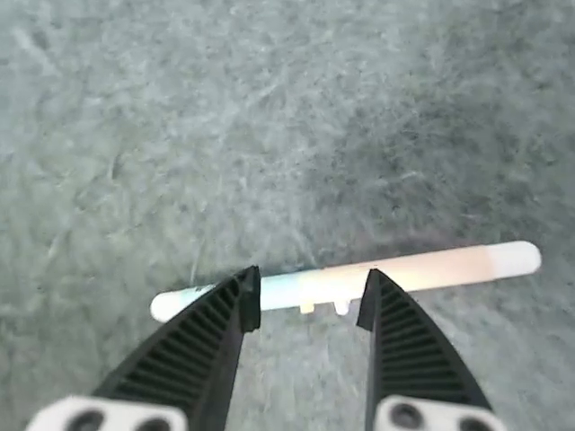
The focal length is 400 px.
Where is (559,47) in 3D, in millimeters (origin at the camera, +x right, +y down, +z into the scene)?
(91, -59, 141)

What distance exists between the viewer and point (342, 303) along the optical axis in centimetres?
15.3

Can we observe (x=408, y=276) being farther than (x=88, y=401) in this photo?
Yes

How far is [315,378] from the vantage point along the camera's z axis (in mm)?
161

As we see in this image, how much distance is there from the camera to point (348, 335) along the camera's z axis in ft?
0.516

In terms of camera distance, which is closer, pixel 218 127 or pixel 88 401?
pixel 88 401

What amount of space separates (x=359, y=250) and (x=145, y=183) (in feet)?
0.317

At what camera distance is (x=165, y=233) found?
0.175 m

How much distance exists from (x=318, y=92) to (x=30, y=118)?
0.137 m

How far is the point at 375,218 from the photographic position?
0.506ft

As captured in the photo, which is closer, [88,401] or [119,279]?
[88,401]

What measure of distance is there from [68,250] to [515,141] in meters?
0.191

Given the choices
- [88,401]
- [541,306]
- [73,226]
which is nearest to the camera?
[88,401]

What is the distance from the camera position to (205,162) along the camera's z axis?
0.558 feet

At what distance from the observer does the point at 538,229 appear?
14.2cm

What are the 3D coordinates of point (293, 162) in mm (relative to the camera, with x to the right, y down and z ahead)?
(-1, -22, 161)

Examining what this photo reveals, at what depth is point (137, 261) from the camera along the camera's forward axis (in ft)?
0.585

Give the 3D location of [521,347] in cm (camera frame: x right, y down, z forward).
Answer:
(8.0, 4.7, 14.4)

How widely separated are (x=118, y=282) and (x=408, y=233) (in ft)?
0.416

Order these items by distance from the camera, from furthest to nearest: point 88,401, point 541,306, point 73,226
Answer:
point 73,226 > point 541,306 > point 88,401

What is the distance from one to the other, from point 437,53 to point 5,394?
249 mm

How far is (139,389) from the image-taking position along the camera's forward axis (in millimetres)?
81
